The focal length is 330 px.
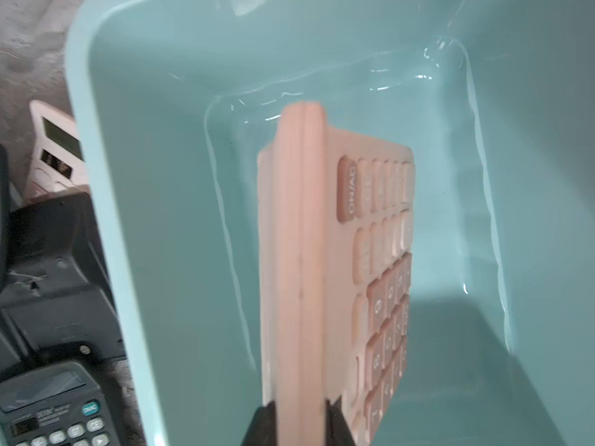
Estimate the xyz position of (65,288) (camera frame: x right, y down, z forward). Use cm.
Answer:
(-19.4, 5.2, 28.0)

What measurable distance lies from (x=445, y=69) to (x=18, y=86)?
382mm

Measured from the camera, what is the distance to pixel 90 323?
29.7 centimetres

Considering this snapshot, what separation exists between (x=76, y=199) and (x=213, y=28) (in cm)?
18.9

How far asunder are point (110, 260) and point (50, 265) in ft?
0.531

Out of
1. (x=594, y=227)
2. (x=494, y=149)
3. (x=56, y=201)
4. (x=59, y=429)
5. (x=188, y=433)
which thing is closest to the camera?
(x=594, y=227)

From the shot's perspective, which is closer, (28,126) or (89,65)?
(89,65)

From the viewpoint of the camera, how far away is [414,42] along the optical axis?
238 mm

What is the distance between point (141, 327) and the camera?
0.155 meters

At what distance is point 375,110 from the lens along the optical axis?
26.5 cm

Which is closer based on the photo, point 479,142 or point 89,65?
point 89,65

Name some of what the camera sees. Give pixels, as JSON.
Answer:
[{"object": "pink calculator", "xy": [338, 275]}, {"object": "storage box", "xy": [567, 197]}]

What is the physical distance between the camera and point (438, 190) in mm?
262

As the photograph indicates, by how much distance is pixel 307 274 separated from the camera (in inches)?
2.68

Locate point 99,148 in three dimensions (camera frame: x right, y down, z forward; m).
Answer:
(-0.088, -0.031, 0.150)

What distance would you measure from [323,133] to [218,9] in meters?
0.127

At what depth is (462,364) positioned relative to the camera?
26.5cm

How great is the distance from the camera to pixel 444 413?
0.255m
